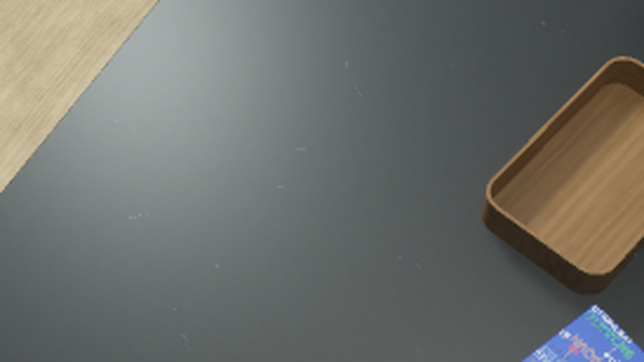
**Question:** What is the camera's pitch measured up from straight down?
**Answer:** about 33 degrees

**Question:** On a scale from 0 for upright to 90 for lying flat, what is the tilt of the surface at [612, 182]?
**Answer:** about 90 degrees

